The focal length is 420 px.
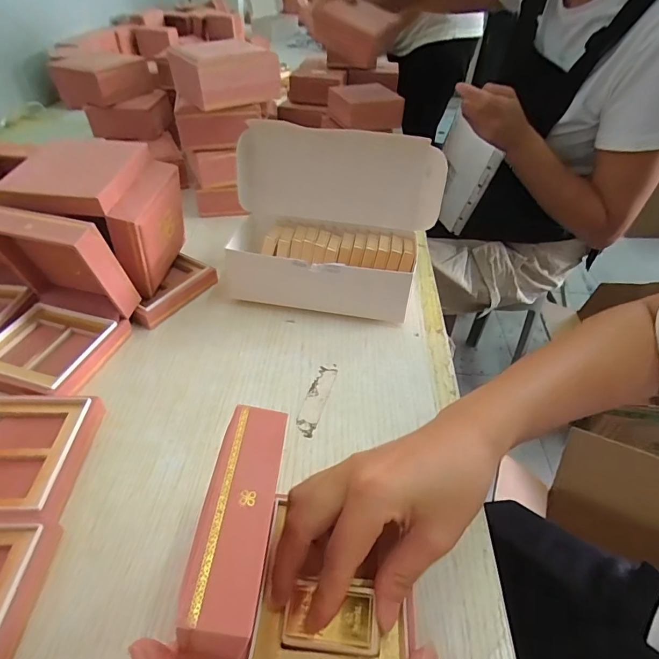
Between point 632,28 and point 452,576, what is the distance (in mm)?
650

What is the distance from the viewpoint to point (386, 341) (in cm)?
38.3

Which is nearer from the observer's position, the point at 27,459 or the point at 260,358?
the point at 27,459

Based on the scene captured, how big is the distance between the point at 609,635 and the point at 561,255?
64.6cm

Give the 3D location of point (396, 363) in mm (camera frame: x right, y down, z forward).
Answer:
(58, 30, 366)

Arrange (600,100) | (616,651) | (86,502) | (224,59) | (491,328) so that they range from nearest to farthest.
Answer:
1. (86,502)
2. (616,651)
3. (224,59)
4. (600,100)
5. (491,328)

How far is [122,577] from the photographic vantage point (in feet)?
0.79

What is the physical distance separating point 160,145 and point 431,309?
42.9cm

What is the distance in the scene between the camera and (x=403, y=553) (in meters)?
0.21

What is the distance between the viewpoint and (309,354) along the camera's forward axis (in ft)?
1.22

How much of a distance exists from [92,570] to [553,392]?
0.30 m

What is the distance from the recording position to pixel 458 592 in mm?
241

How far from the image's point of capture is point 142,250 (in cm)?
35.4

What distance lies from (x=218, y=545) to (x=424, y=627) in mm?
142

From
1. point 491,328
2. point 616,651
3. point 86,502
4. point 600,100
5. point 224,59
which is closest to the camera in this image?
point 86,502

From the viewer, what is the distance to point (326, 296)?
38.6 cm

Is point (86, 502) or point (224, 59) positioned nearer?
point (86, 502)

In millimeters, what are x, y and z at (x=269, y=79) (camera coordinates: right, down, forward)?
(-64, -266, 449)

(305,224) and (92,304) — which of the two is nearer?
(92,304)

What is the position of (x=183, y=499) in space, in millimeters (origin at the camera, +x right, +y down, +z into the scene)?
(-95, 110, 273)

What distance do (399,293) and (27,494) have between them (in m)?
0.30

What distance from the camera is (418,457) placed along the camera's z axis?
0.22 meters

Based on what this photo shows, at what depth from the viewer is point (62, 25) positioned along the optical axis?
118.5cm
